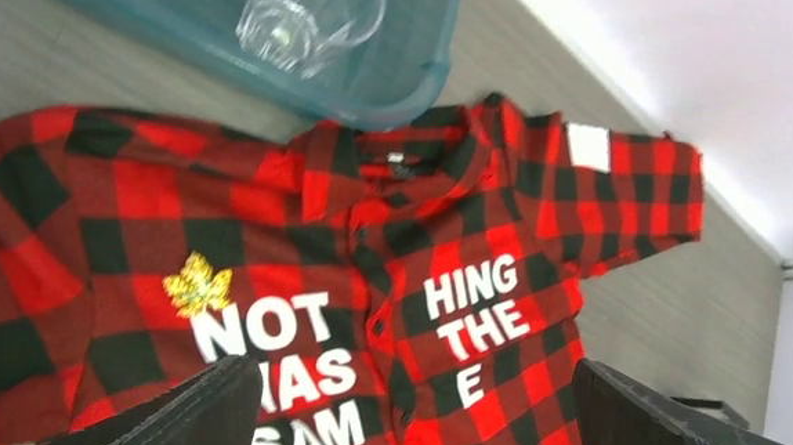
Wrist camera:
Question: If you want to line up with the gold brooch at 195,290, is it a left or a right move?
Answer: Left

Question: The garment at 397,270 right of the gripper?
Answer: No

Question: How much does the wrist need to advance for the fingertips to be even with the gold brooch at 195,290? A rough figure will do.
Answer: 16 centimetres

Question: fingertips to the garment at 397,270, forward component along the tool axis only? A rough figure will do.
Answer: 22 centimetres

